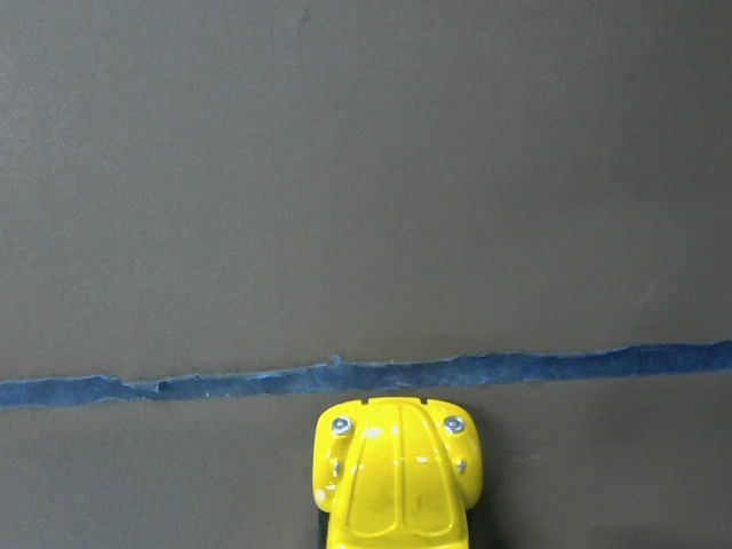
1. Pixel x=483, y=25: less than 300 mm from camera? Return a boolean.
True
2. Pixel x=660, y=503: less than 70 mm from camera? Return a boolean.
False
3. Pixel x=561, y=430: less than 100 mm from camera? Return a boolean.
False
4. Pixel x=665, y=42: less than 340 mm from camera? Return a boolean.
True
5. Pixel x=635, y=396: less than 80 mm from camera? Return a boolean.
False
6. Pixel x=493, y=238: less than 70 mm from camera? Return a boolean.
False
